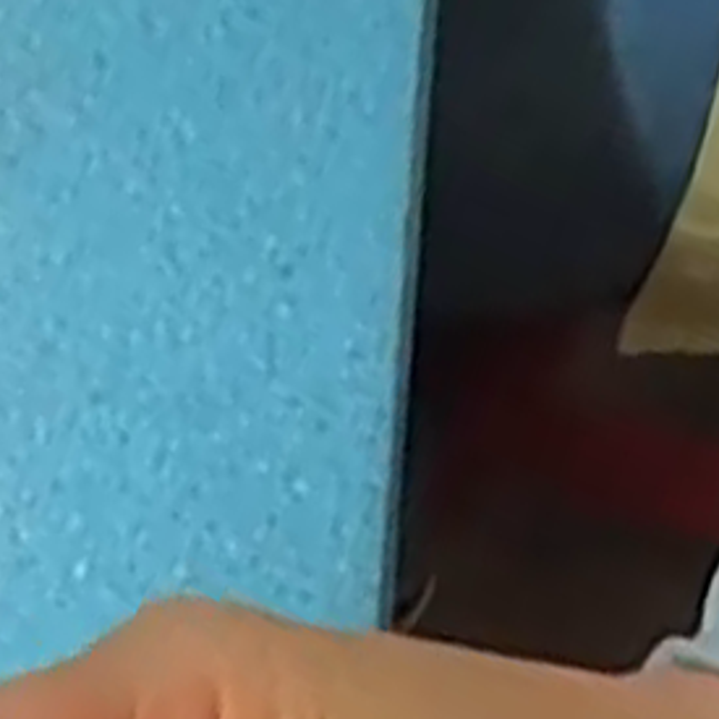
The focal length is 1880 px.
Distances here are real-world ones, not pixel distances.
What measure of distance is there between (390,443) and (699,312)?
29.3 cm

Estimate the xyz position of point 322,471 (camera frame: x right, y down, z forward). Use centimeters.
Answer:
(-0.8, 2.4, 40.6)

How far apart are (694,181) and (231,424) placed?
0.28 metres

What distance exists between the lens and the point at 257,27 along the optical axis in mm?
470

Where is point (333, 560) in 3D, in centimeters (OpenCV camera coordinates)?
(-0.6, 4.1, 39.5)

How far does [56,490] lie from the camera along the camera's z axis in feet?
1.31

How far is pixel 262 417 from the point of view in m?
0.41

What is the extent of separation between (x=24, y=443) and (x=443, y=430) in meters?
0.57

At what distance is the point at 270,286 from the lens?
42.8 cm

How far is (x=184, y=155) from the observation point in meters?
0.45

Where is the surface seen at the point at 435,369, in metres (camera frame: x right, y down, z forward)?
(0.037, 0.005, 0.933)

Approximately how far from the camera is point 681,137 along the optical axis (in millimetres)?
639

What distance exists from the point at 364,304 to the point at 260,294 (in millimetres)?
24

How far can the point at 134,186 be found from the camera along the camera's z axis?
440mm

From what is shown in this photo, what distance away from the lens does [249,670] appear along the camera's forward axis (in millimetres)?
258

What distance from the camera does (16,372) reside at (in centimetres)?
41.3

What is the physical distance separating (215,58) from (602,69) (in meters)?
0.21
